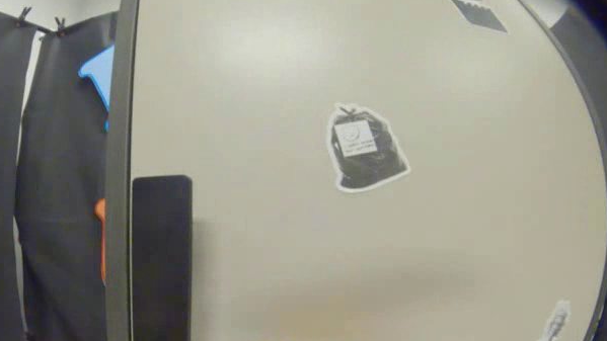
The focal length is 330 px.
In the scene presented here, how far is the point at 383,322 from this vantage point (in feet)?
0.51

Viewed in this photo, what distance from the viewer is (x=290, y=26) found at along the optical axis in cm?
19.9

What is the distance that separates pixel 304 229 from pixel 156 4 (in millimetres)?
221

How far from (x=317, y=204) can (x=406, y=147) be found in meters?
0.06

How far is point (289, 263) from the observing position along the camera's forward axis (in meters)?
0.16

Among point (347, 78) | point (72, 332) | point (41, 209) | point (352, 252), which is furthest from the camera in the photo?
point (41, 209)

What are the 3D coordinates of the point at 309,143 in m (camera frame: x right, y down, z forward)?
(0.004, -0.017, 0.178)

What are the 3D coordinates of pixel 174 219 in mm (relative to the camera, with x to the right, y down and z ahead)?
(-55, 23, 130)

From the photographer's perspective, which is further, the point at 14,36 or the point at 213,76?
the point at 14,36

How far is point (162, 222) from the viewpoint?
13.0cm

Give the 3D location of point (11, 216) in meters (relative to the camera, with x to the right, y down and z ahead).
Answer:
(-0.748, 0.108, 0.591)

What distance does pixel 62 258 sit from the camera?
61.0 centimetres

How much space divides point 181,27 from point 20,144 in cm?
87.6

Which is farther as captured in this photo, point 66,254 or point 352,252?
point 66,254

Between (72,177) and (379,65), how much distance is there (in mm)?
786

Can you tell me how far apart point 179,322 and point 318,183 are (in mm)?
104

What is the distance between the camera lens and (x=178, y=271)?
0.409 feet

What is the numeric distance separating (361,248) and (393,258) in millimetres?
19

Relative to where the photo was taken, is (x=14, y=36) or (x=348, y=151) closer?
(x=348, y=151)

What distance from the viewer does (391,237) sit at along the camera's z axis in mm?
165

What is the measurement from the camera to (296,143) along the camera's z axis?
0.587 ft

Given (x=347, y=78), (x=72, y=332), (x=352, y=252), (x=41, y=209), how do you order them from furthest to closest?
(x=41, y=209) > (x=72, y=332) > (x=347, y=78) > (x=352, y=252)

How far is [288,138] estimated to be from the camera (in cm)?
18.0
